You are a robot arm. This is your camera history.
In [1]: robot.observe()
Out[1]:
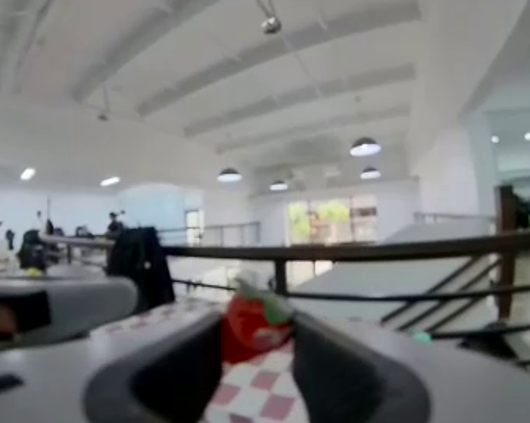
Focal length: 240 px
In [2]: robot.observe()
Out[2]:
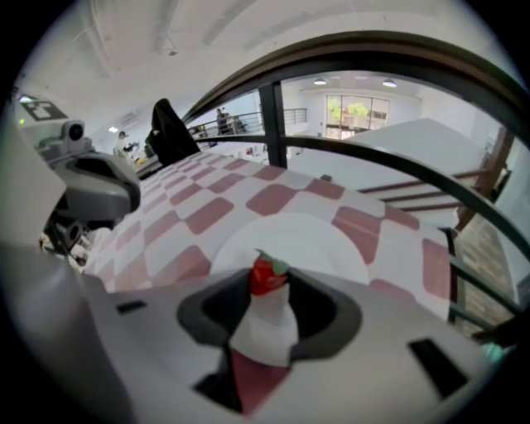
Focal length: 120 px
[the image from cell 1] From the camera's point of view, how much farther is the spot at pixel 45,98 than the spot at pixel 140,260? 6.7 feet
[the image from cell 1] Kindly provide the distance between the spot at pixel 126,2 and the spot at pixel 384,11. 11.0 feet
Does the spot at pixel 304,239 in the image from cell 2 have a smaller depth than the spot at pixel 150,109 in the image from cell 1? yes
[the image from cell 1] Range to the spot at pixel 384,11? 8.1 feet
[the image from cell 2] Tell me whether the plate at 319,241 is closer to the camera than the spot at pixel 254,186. yes
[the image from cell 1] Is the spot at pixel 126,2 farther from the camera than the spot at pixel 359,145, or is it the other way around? the spot at pixel 359,145
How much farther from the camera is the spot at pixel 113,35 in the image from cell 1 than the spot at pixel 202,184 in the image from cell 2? 6.9 feet
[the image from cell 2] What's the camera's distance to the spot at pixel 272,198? 0.7 feet
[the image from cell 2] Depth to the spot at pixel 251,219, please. 0.6 feet
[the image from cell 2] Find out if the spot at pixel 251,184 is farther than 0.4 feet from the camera yes
